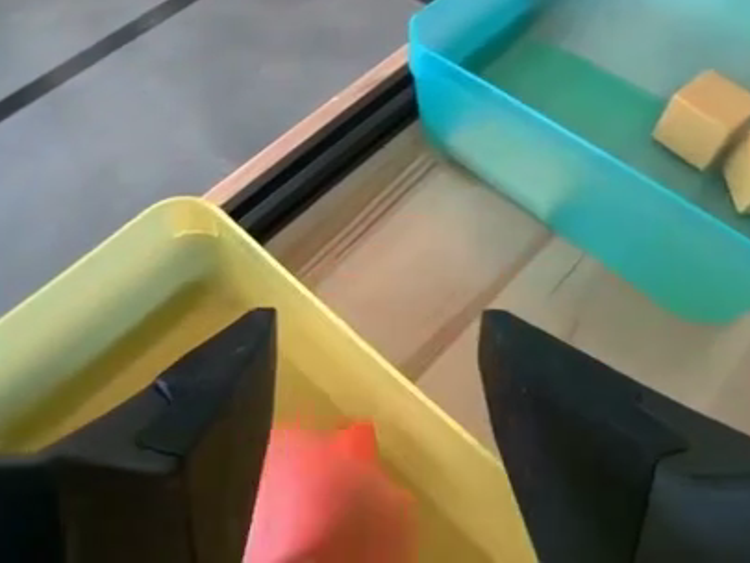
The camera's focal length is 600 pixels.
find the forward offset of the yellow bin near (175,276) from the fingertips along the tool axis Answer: 5.3 inches.
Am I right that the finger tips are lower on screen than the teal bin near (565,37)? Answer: Yes.
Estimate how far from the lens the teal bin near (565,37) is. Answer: 13.6 inches.
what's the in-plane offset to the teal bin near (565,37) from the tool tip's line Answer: Right: 4.8 inches; up: 1.8 inches.
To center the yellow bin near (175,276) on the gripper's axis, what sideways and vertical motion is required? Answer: Left: 3.0 inches; down: 1.9 inches.
